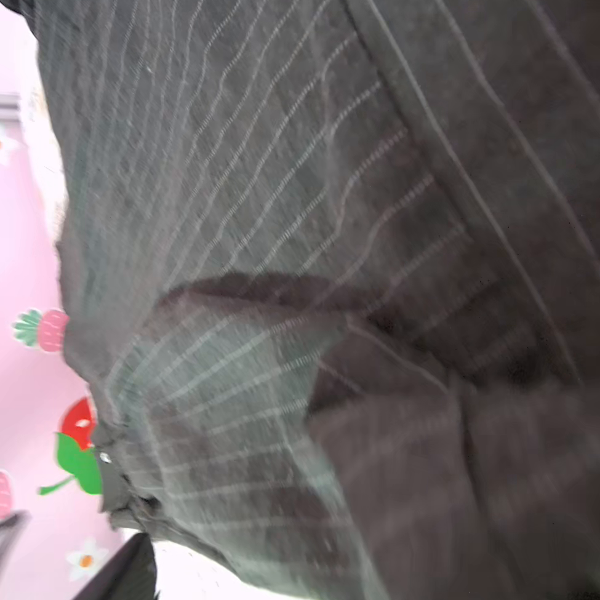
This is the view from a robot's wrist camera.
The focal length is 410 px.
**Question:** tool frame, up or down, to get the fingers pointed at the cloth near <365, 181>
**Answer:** Up

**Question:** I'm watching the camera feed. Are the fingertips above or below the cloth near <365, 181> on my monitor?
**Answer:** Below

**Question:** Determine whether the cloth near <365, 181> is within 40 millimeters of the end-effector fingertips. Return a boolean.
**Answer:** False

